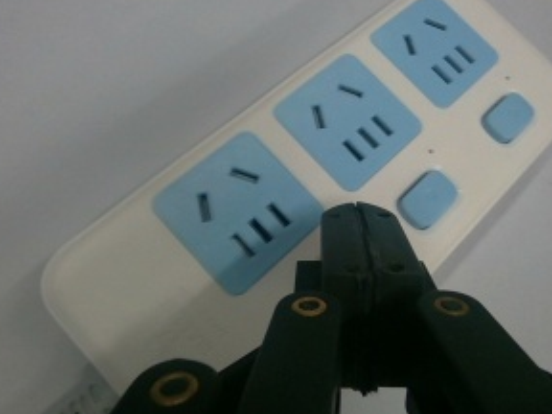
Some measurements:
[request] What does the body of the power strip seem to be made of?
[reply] Hard white plastic
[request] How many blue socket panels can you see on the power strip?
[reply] There are three blue socket panels.
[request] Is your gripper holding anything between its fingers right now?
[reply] No, nothing
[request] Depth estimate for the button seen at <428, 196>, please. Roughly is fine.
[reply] Approx. 0.12 m
